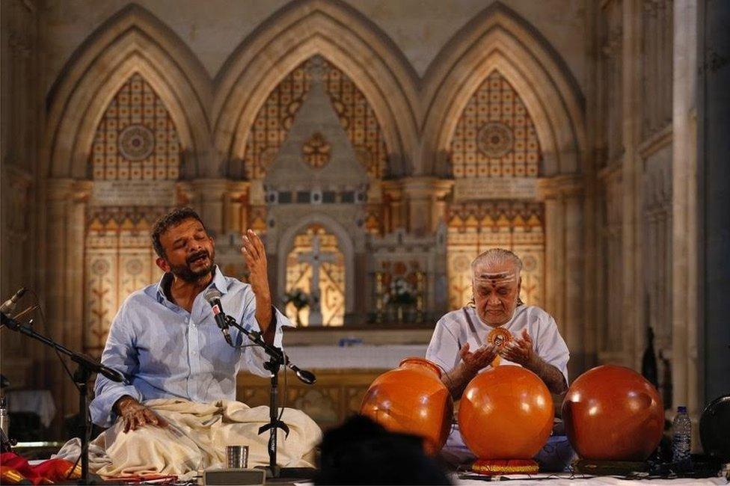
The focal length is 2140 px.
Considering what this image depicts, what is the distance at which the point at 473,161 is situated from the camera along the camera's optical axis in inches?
1002

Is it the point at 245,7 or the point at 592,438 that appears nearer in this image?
the point at 592,438

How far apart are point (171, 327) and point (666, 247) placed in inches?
473

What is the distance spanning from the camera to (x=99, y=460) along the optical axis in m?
8.08

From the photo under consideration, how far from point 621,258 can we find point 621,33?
7.93ft

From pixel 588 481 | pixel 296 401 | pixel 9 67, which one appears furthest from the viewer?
pixel 9 67

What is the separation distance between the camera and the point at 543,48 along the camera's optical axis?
24.7 m

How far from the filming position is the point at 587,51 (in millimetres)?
24530

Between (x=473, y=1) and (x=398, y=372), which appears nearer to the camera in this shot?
(x=398, y=372)

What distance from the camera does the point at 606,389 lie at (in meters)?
8.19

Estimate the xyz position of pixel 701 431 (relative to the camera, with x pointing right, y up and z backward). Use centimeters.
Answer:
(134, -75, -852)

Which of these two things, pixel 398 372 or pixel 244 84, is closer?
pixel 398 372

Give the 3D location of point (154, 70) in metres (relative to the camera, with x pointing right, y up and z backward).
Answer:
(-2.48, 2.03, -25.18)

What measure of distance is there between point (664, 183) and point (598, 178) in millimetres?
4444

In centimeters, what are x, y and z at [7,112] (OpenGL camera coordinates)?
(-383, 140, -2283)

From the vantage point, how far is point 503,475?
7.90 meters

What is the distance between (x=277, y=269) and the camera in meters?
23.2

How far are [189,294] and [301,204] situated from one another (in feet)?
48.0

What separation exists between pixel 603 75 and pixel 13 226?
22.3 ft

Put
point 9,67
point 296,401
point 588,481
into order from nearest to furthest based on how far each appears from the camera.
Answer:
point 588,481, point 296,401, point 9,67

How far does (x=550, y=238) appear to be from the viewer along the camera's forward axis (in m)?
24.8

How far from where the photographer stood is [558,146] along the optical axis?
24803mm

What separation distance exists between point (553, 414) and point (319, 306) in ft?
48.5
